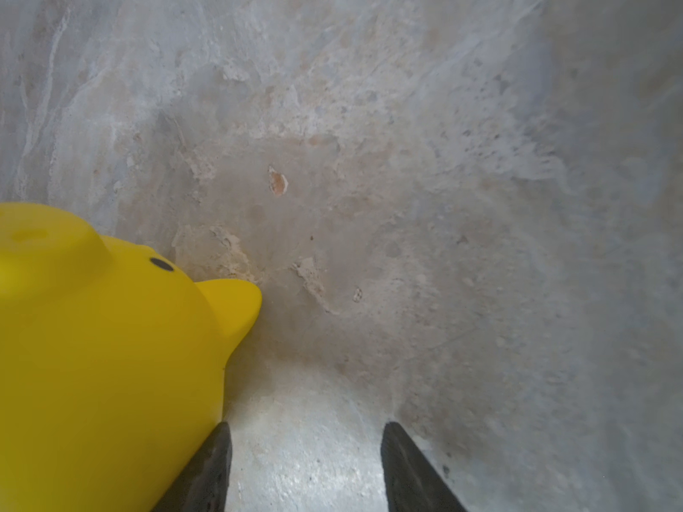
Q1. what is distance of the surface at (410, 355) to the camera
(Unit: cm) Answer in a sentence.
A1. The camera sees the surface at (410, 355) at a depth of 11 cm.

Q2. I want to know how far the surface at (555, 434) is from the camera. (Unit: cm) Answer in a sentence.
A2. The surface at (555, 434) appears at a camera distance of 9 cm.

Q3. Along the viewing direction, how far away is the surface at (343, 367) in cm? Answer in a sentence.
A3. The surface at (343, 367) appears at a camera distance of 11 cm.

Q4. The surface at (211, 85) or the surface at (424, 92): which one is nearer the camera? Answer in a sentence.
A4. Of the surface at (211, 85) and the surface at (424, 92), the camera is closer to the surface at (424, 92).

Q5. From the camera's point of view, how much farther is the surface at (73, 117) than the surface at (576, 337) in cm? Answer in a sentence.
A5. The additional distance from the camera to the surface at (73, 117), beyond the surface at (576, 337), is 7 cm.

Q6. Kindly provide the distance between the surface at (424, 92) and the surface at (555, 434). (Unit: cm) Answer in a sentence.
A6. From the surface at (424, 92) to the surface at (555, 434) it is 11 cm.

